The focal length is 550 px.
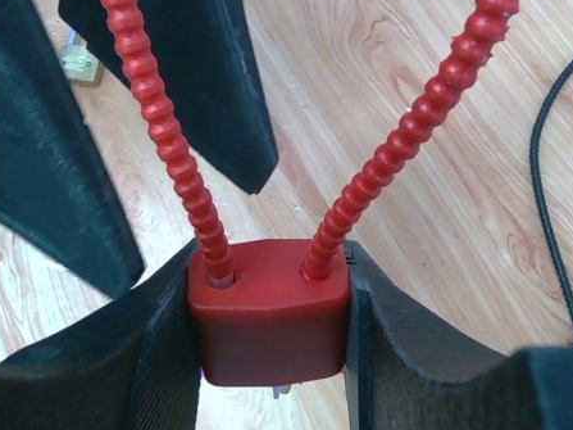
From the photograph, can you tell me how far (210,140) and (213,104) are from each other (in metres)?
0.010

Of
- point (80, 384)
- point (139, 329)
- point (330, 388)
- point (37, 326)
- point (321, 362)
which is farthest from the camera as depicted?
point (37, 326)

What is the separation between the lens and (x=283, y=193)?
35.2 cm

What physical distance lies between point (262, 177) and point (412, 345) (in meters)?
0.070

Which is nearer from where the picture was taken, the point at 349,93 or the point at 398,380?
the point at 398,380

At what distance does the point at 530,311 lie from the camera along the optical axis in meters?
0.322

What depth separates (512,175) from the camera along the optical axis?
34.1 cm

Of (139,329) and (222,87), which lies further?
(222,87)

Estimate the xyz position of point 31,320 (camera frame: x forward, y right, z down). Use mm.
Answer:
(348, -157, 65)

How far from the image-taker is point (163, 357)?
0.302 feet

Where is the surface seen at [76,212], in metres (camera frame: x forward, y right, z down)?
(0.098, -0.037, -0.001)

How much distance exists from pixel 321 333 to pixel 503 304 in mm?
243

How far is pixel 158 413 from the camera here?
0.292 feet

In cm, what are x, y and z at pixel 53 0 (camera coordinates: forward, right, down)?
(40.0, -17.2, -15.8)

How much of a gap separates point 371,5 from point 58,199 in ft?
1.078

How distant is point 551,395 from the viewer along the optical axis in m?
0.033

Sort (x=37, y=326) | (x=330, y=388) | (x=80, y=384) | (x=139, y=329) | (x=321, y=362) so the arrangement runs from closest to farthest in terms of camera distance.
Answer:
(x=80, y=384)
(x=139, y=329)
(x=321, y=362)
(x=330, y=388)
(x=37, y=326)

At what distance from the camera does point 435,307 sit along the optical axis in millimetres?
328

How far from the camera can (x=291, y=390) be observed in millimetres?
325

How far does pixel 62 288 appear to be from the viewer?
35.1cm

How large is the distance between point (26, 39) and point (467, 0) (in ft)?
1.156

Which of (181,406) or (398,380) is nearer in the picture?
(398,380)

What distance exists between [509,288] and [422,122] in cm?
27.3
